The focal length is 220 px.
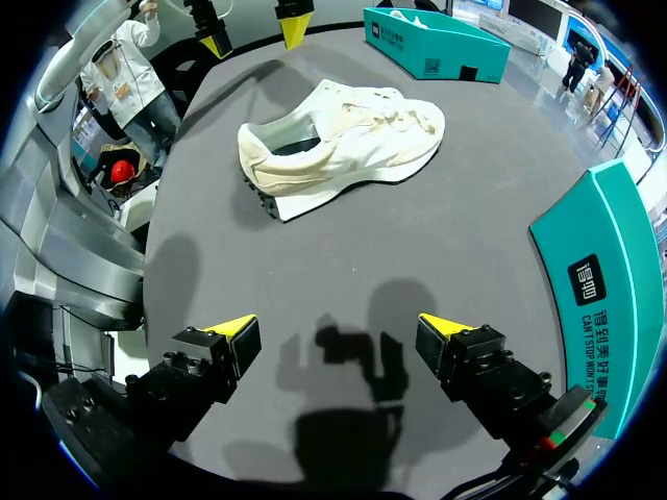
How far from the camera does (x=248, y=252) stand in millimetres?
267

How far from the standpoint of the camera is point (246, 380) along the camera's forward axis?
20.5 centimetres

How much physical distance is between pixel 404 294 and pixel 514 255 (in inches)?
6.49

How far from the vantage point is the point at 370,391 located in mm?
189

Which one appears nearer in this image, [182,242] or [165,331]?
[165,331]

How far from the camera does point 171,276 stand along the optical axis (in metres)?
0.27

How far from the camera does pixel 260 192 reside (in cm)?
29.2

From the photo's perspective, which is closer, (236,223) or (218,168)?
(236,223)

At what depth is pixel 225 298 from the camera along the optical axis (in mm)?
247

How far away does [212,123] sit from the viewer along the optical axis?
0.41 meters

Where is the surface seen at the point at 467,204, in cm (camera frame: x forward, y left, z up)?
(25.6, -17.7, 4.8)

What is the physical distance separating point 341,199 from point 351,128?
0.10 metres

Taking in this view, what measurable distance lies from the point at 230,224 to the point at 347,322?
0.674 feet

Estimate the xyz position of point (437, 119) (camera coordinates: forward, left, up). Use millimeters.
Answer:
(241, -136, 163)

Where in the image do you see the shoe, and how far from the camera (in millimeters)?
(344, 146), 215 millimeters

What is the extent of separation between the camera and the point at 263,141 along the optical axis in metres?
0.23

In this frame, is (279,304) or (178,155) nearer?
(279,304)

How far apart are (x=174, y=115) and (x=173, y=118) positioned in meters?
0.02
